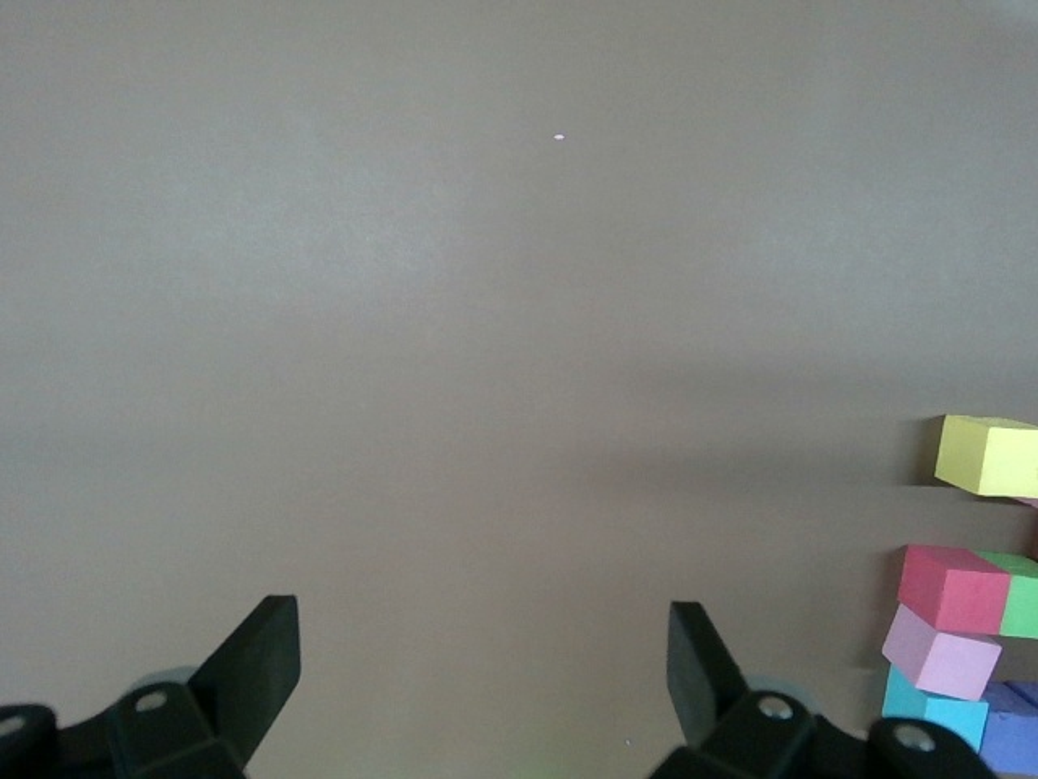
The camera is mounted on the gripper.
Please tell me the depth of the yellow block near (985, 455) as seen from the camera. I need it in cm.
54.7cm
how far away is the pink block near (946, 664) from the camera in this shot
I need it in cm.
58.3cm
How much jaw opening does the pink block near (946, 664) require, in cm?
5.8cm
